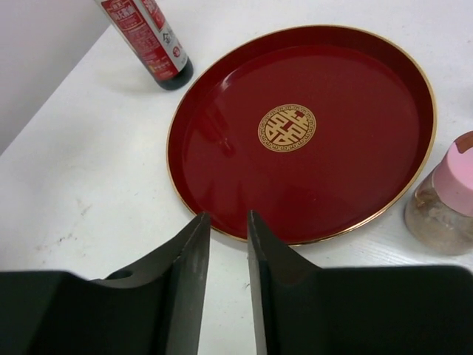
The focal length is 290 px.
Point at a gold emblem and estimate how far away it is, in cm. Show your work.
Position in the image: (286, 129)
Opposite edges: (258, 128), (315, 128)
Span in pixels = 315 - 258 = 57 px
Real span: about 6.9 cm
Depth = focal length * real span / span in pixels = 290 * 6.9 / 57 = 35.1 cm
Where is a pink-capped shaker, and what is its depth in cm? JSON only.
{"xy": [439, 208], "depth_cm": 19.9}
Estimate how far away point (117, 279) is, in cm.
6.6
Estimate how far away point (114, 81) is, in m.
0.527
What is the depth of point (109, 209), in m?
0.389
